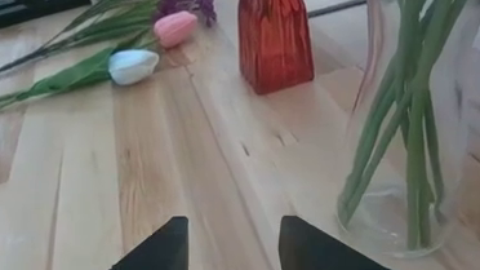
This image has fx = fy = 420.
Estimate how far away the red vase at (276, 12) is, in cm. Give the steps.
Real span: about 5.4 cm
Edge pixels: (238, 17), (306, 9)
Apparent span = sqrt((306 - 238)^2 + (17 - 9)^2) = 68 px
Depth = focal length * real span / apparent span = 420 * 5.4 / 68 = 33.4 cm
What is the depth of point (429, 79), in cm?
16.5
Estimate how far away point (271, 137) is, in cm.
30.4
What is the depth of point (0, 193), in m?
0.314
